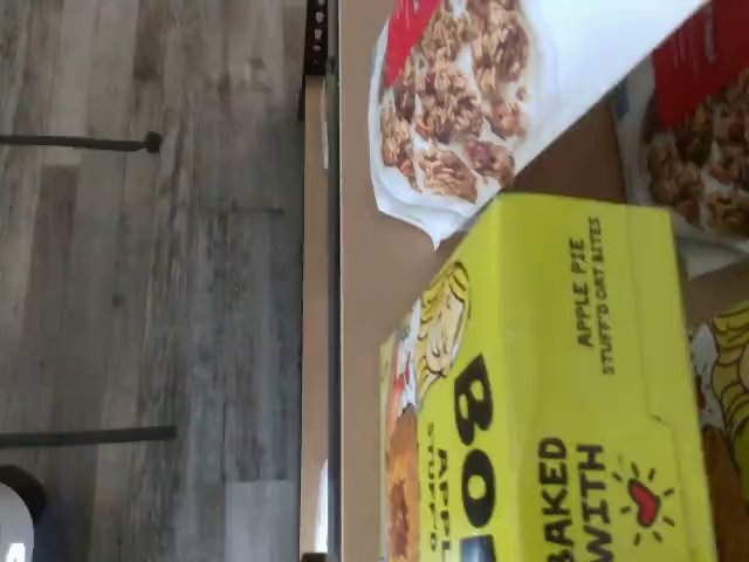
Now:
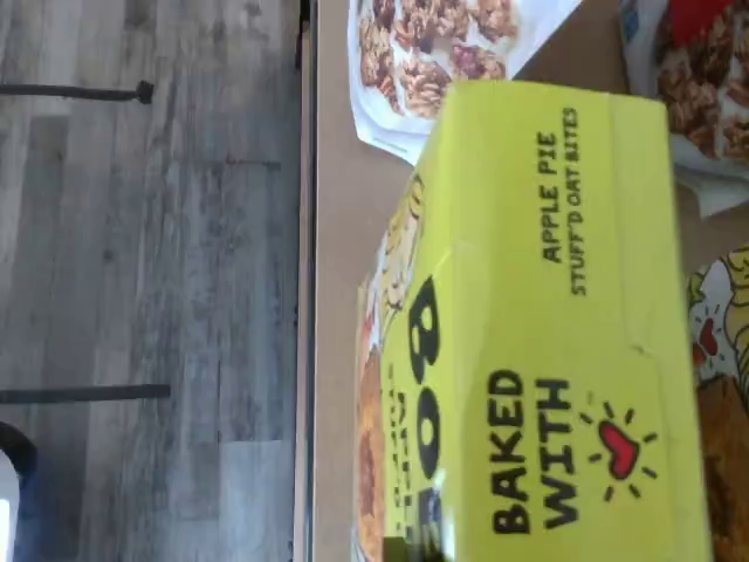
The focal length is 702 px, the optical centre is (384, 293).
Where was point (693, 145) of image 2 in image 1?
[680, 216]
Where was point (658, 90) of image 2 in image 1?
[647, 167]
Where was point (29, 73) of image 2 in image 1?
[41, 124]
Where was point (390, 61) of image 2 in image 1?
[410, 147]
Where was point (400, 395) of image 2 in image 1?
[441, 451]
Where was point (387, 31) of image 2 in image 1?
[408, 122]
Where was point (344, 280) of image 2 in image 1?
[368, 339]
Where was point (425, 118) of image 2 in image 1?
[441, 196]
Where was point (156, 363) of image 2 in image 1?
[163, 405]
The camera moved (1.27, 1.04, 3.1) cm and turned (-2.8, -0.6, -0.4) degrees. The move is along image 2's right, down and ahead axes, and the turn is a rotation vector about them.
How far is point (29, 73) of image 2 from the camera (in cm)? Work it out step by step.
Same point in image 1: (41, 124)
Lens distortion: small
Without the rotation = (41, 124) rotated by (2.8, 0.6, 0.4) degrees = (47, 86)
Disparity in x = 47 - 29 = 18 px
Pixels from centre = 47 - 384 = -337 px
Depth = (focal length × move right - pixels from centre × move ahead) / disparity = (702 × 1.27 - (-337) × 3.1) / 18 = (891.54 - (-1044.7)) / 18 = 1936.24 / 18 = 107.6 cm
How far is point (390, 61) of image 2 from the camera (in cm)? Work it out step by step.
Same point in image 1: (410, 147)
Lens distortion: small
Without the rotation = (410, 147) rotated by (2.8, 0.6, 0.4) degrees = (419, 111)
Disparity in y = 111 - 61 = 50 px
Pixels from centre = 111 - 293 = -182 px
Depth = (focal length × move down - pixels from centre × move ahead) / disparity = (702 × 1.04 - (-182) × 3.1) / 50 = (730.08 - (-564.2)) / 50 = 1294.28 / 50 = 25.9 cm
